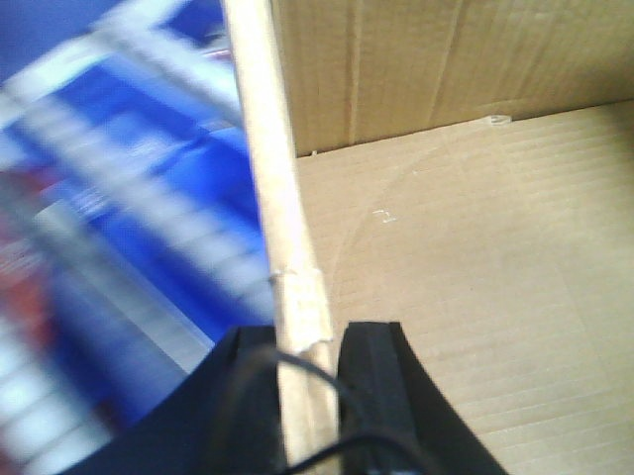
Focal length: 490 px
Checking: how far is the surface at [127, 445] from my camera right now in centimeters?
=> Approx. 7.2 cm.
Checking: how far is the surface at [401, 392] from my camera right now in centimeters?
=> Approx. 8.7 cm.
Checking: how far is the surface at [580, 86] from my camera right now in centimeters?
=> Approx. 31.7 cm.
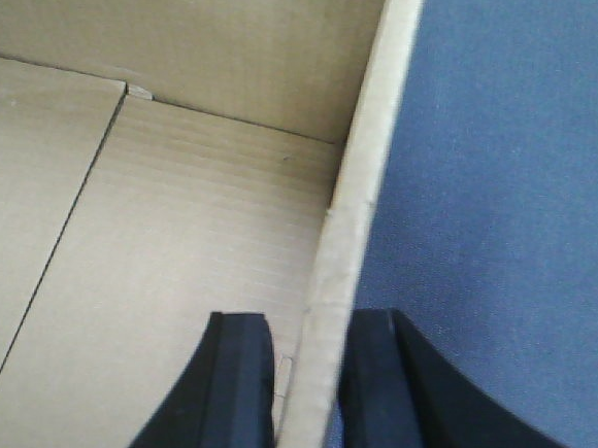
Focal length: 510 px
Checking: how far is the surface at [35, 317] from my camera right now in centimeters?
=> Approx. 28.4 cm.
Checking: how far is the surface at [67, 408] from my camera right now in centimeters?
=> Approx. 27.0 cm.
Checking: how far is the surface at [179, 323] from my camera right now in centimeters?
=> Approx. 28.5 cm.
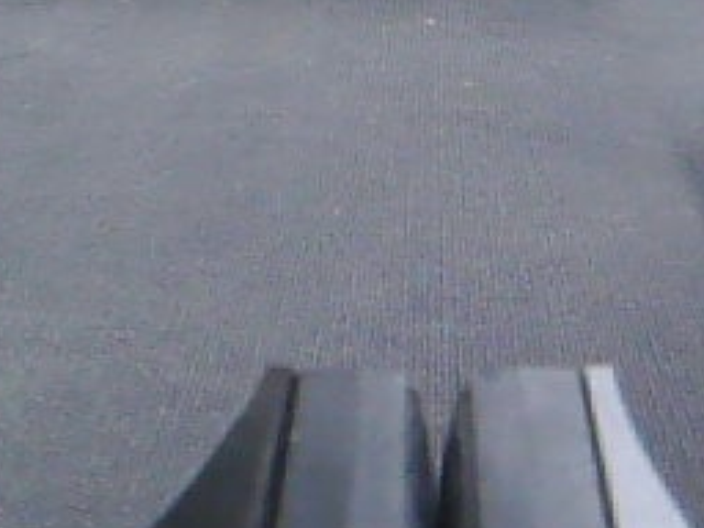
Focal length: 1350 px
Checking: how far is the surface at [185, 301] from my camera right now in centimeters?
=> Approx. 48.7 cm.
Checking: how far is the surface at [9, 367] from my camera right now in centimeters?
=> Approx. 44.5 cm.
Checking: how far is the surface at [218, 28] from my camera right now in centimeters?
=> Approx. 79.5 cm.
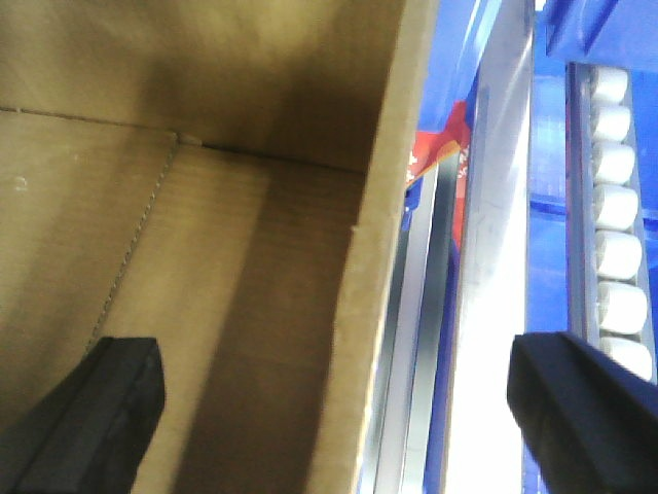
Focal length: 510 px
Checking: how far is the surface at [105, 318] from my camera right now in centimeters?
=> Approx. 29.4 cm.
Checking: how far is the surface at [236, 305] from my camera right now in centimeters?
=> Approx. 30.1 cm.
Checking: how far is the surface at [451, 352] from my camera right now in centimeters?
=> Approx. 28.7 cm.
